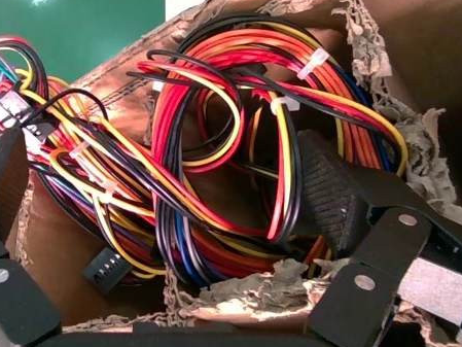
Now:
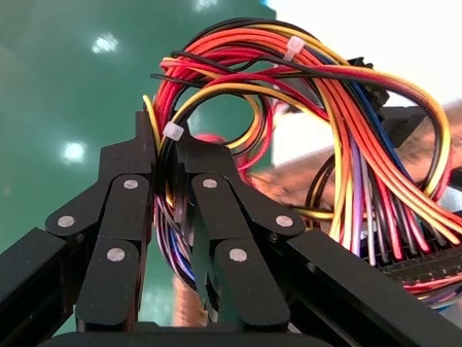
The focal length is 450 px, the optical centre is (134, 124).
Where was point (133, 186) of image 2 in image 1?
on the gripper
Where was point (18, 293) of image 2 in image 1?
on the gripper
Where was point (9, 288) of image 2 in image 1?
on the gripper
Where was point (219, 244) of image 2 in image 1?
on the gripper
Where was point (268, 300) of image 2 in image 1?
on the gripper
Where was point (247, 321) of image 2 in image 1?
on the gripper
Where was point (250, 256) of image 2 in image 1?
on the gripper
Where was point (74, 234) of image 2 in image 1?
on the gripper
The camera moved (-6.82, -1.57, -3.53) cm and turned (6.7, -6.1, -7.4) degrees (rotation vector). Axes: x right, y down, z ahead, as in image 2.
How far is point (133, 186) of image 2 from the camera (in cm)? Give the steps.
Match in image 1: it moves with the camera, so can't triangulate
Estimated depth ~ 12.3 cm
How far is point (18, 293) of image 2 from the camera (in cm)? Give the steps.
Match in image 1: it moves with the camera, so can't triangulate
Estimated depth ~ 8.6 cm
